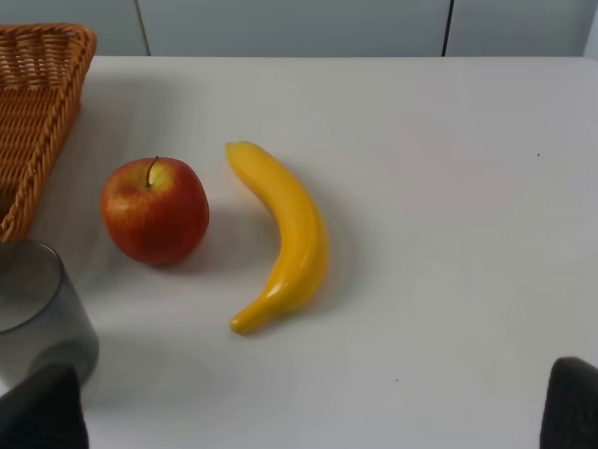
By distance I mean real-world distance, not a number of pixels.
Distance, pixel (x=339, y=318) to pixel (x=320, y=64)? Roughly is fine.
0.32 metres
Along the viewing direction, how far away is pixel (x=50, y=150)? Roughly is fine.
0.48 metres
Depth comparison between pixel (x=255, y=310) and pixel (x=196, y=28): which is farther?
Pixel (x=196, y=28)
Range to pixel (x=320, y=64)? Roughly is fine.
0.64 metres
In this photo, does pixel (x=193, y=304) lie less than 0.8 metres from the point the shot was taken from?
Yep
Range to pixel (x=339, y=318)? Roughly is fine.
0.43 metres
